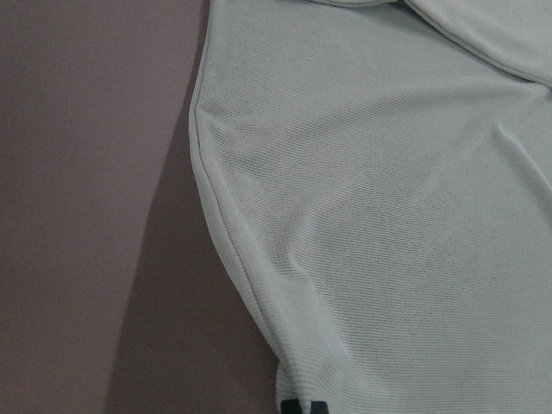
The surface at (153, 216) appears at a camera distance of 25.0cm.
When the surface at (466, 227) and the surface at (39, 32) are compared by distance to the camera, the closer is the surface at (39, 32).
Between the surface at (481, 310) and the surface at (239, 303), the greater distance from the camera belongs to the surface at (481, 310).
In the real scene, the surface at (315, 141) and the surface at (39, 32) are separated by 19.6cm, point to point.
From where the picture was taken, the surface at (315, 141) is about 30.3cm away.
